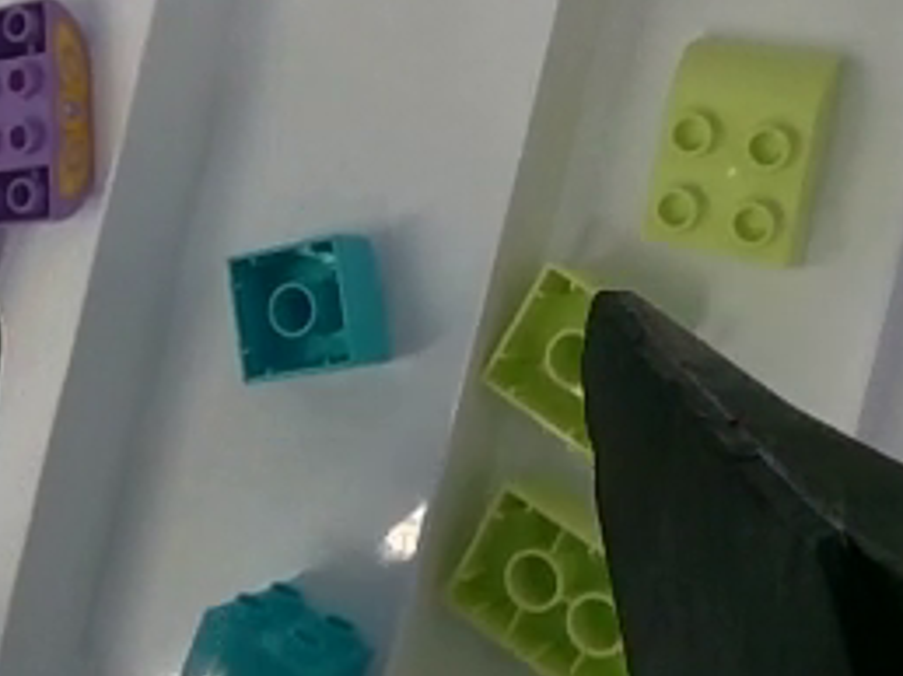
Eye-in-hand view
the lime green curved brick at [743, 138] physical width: 33 mm
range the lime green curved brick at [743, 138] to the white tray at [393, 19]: 100 mm
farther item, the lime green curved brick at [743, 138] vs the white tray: the white tray
